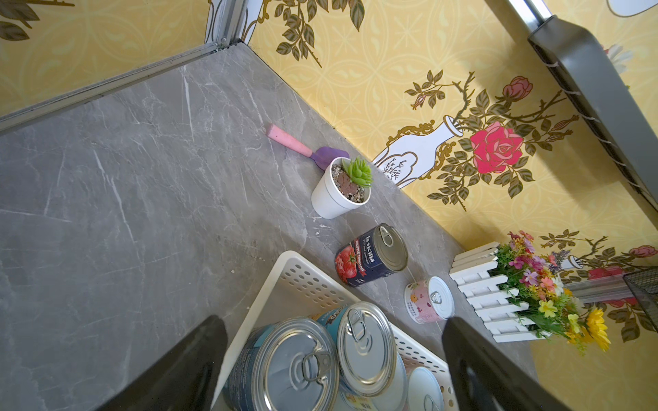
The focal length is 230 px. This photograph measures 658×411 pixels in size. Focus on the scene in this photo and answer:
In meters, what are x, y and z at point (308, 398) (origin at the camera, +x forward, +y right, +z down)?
(0.203, -0.019, 0.165)

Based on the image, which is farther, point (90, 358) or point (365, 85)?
point (365, 85)

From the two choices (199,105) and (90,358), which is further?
(199,105)

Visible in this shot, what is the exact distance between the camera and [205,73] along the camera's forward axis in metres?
0.443

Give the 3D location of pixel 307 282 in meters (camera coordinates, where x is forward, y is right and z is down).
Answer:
(0.312, -0.031, 0.106)

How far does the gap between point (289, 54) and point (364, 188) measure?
37.4cm

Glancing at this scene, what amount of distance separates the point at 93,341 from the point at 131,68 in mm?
407

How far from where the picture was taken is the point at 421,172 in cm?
64.6

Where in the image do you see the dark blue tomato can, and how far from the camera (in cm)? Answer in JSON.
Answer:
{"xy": [370, 256], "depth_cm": 35.0}

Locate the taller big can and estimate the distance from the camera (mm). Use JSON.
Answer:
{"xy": [367, 343], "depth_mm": 259}

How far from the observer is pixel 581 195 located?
0.551 m

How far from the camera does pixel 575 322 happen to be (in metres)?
0.459

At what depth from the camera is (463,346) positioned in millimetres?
82

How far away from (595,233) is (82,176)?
3.421 ft

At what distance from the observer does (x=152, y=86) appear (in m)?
0.368

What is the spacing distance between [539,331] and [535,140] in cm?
40.7

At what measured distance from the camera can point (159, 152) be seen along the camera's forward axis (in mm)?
329

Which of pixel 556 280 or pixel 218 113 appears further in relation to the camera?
pixel 556 280

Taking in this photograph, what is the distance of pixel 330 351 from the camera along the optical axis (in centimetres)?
23.0
